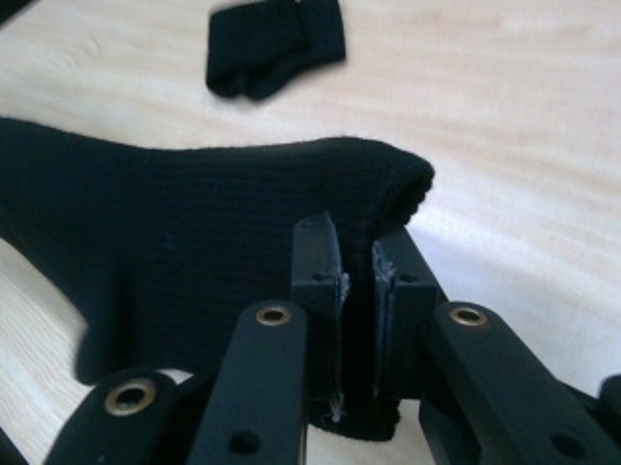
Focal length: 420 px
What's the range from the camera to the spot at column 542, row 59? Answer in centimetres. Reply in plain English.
The distance between the lens and the spot at column 542, row 59 is 24 cm.
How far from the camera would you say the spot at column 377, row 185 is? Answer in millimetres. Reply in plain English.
The distance between the lens and the spot at column 377, row 185 is 94 mm.
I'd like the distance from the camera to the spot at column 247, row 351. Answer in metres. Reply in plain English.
From the lens, the spot at column 247, row 351 is about 0.06 m away.
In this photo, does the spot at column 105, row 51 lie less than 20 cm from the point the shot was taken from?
No.
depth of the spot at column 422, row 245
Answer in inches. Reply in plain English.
Seen from the camera, the spot at column 422, row 245 lies at a depth of 8 in.
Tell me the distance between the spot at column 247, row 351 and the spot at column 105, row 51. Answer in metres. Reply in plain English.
In the real scene, the spot at column 247, row 351 and the spot at column 105, row 51 are separated by 0.41 m, point to point.
